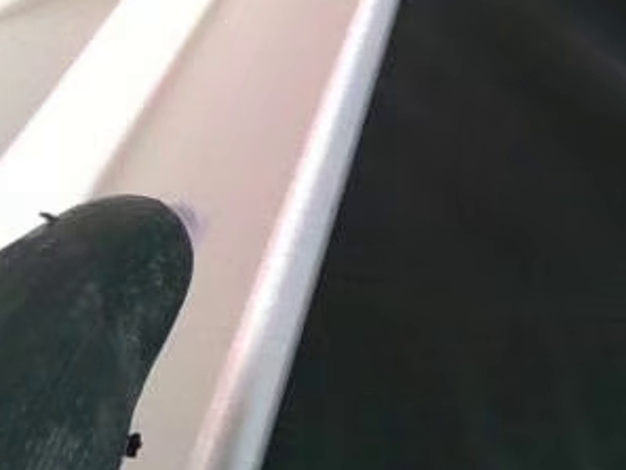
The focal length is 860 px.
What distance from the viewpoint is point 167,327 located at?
95mm

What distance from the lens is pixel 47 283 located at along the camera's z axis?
0.248ft

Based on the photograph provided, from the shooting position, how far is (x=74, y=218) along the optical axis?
3.55 inches

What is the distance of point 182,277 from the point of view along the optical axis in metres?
0.099

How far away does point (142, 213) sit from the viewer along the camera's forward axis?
95 mm

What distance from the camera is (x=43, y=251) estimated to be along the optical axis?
0.265 ft

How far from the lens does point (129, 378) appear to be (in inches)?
3.20
